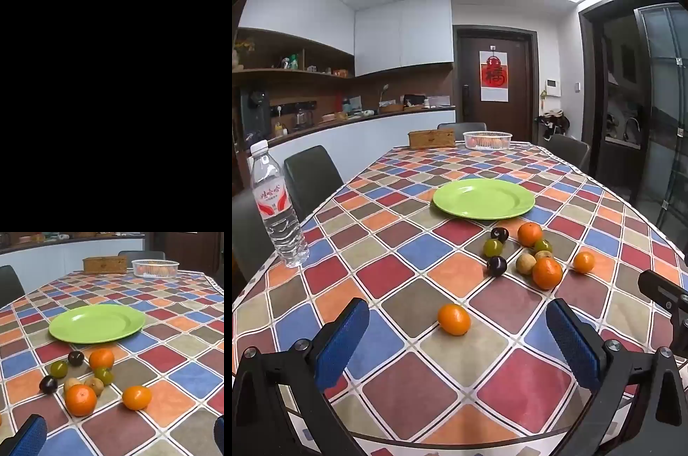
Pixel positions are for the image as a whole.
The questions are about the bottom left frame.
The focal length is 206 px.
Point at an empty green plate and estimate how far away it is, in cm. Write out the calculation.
Location: (96, 323)
Endpoints: (49, 326), (145, 321)
Span in pixels = √((145 - 49)² + (326 - 321)²) = 96 px
Actual span ≈ 21.7 cm
Depth = focal length · actual span / span in pixels = 206 · 21.7 / 96 = 46.6 cm
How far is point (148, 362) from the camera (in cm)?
34.6
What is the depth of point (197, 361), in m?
0.345
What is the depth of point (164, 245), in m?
2.268
